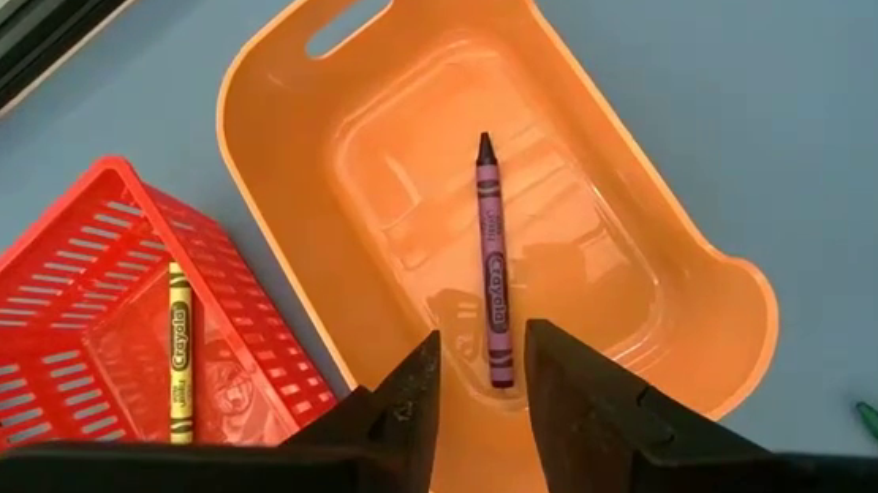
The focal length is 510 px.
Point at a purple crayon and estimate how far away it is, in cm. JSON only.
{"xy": [489, 180], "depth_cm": 18.7}
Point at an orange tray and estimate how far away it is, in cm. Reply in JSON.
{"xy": [351, 124], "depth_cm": 20.4}
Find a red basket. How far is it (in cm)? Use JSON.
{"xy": [43, 351], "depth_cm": 21.9}
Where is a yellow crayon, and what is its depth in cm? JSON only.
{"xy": [181, 430], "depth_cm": 21.6}
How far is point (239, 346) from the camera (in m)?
0.159
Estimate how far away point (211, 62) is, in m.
0.229
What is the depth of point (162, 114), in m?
0.234
